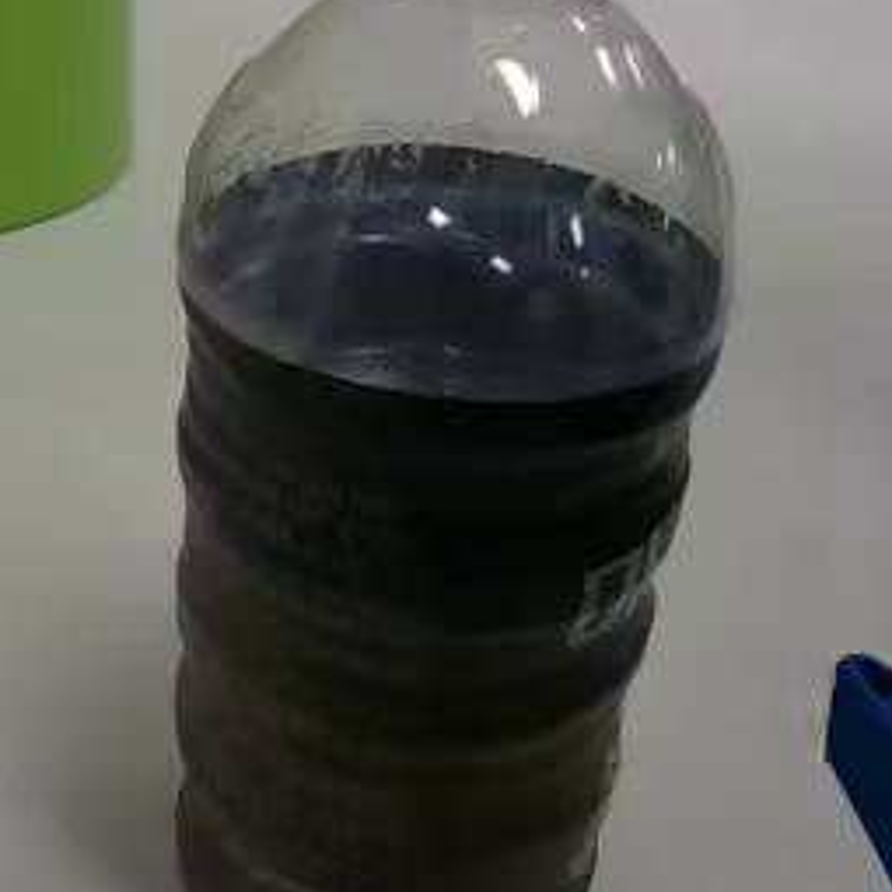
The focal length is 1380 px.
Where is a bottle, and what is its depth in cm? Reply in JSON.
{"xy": [456, 295], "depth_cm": 14.4}
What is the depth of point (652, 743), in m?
0.261
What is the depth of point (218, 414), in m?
0.164
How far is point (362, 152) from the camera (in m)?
0.148
